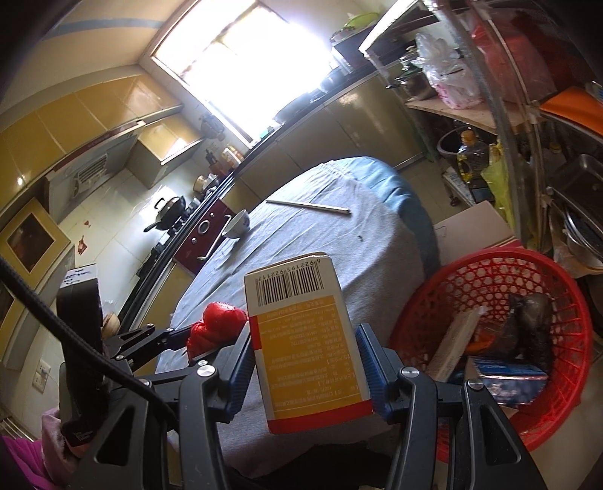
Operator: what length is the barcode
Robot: 0.031 meters
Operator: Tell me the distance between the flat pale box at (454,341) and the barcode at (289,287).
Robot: 0.239 meters
